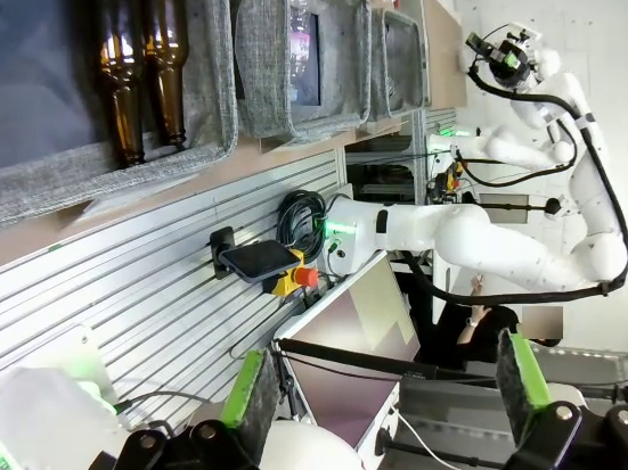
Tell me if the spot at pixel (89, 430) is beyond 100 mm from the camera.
yes
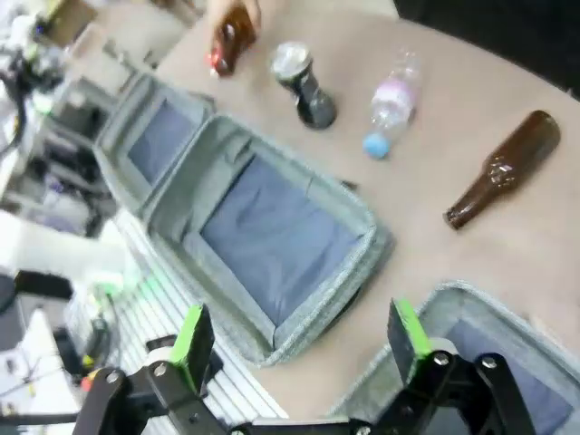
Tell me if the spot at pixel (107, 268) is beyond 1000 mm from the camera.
no
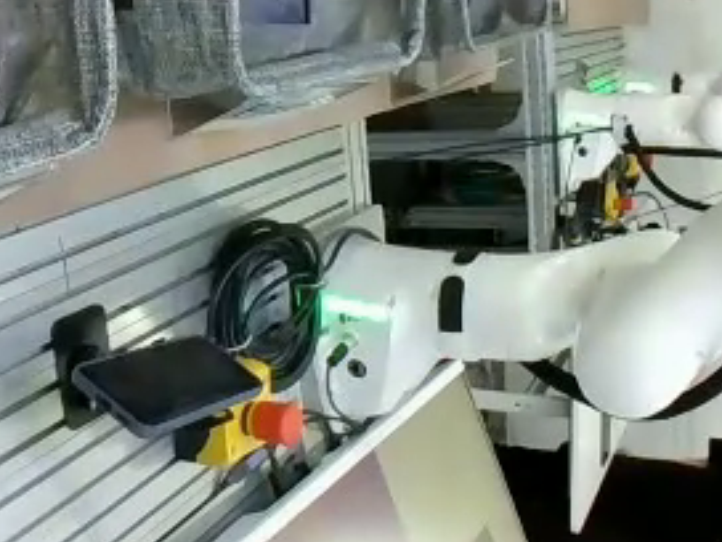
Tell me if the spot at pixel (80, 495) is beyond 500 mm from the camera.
yes
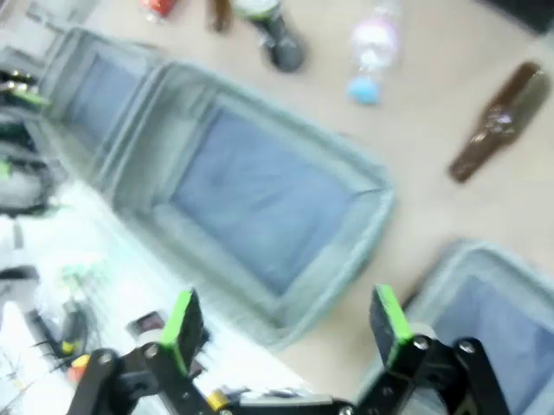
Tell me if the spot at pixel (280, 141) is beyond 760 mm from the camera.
no
